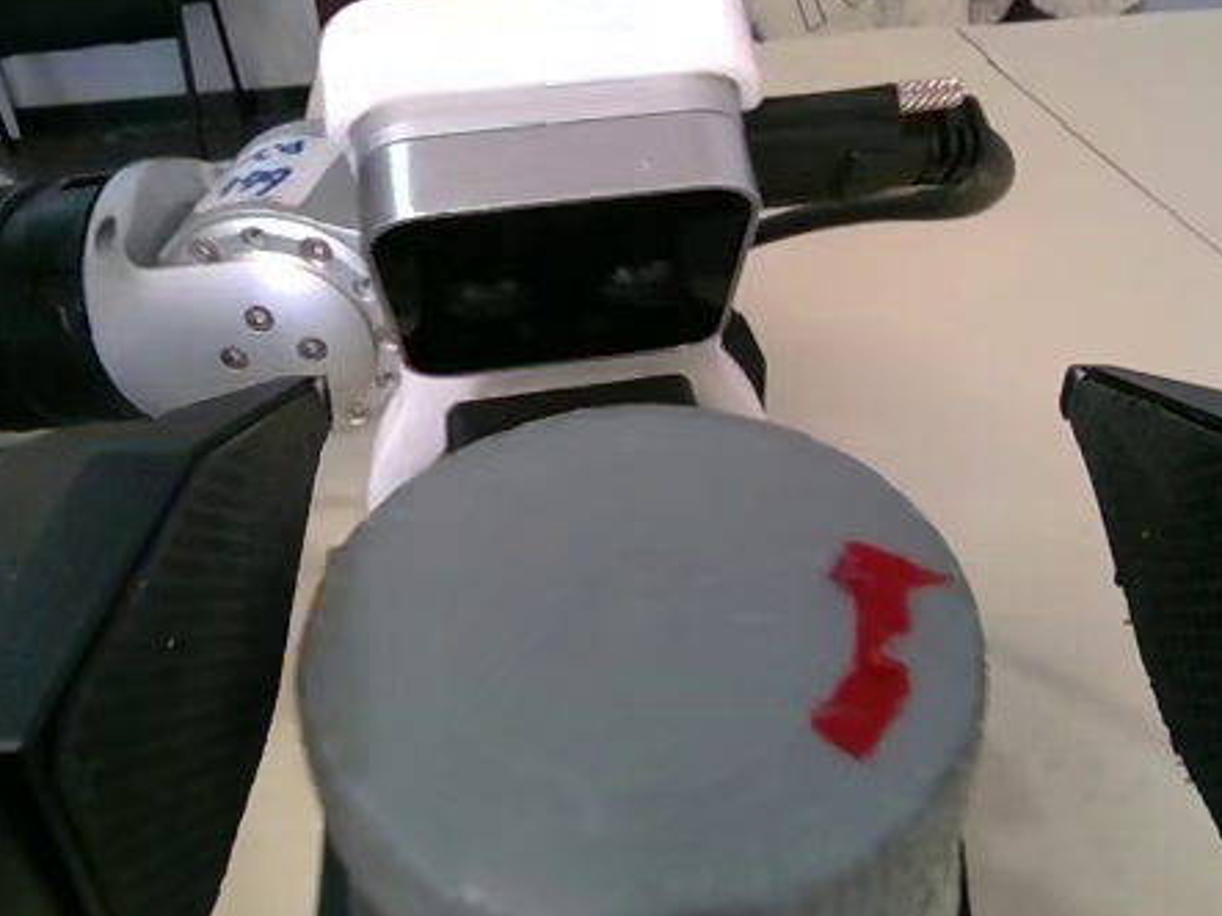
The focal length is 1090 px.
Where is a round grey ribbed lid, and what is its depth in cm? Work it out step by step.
Position in the image: (575, 646)
Edges: (302, 703), (980, 703)
Span in the image = 980 − 302 = 678 px
True span ≈ 4.5 cm
Depth = focal length × true span ÷ span in the image = 1090 × 4.5 ÷ 678 = 7.2 cm
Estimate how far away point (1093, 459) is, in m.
0.10
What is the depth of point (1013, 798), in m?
0.25
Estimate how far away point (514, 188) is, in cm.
10.9
